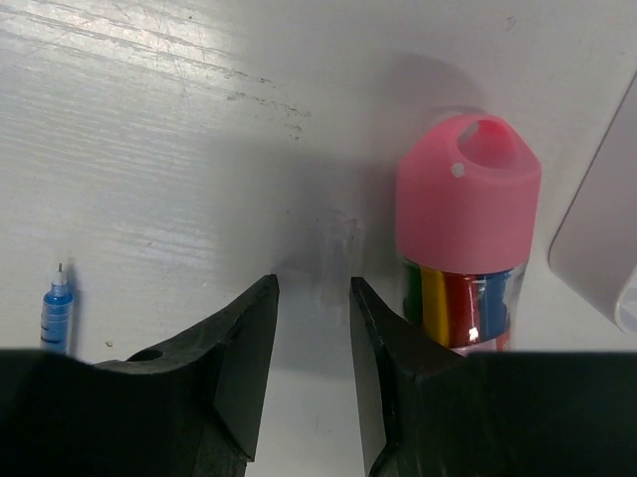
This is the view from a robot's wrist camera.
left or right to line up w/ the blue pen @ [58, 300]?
left
